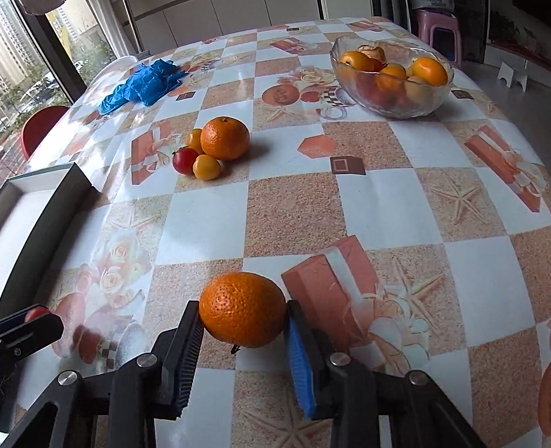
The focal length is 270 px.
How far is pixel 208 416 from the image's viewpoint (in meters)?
0.108

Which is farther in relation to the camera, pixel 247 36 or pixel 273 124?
pixel 247 36

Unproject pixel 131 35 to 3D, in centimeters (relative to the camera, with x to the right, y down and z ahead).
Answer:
(-81.3, -116.6, 116.4)

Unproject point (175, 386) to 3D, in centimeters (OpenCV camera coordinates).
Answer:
(-2.8, 4.7, 6.4)

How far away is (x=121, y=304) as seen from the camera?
153 millimetres

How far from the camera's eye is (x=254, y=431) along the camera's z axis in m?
0.102

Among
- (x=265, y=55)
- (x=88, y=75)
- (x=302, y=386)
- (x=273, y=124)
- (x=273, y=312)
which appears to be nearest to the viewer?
(x=302, y=386)

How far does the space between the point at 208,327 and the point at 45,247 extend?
0.201 m

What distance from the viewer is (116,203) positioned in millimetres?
212

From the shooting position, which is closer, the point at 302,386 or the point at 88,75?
the point at 302,386

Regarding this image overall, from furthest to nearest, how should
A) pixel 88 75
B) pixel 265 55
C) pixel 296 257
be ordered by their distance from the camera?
pixel 88 75 → pixel 265 55 → pixel 296 257

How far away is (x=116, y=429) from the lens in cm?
4.1

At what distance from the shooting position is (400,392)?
65 millimetres

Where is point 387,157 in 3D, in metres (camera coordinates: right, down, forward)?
(0.089, -0.052, 0.195)

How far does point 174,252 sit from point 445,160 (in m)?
0.221

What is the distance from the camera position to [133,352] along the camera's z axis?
132 mm

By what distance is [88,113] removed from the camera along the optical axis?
1.272ft

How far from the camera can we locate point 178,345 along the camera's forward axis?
0.265 feet

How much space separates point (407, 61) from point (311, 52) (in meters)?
0.166

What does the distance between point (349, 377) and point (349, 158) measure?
0.165 meters

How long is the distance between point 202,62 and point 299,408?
494 millimetres

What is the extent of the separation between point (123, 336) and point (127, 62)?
1.356m

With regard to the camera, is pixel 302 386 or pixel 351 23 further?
pixel 351 23
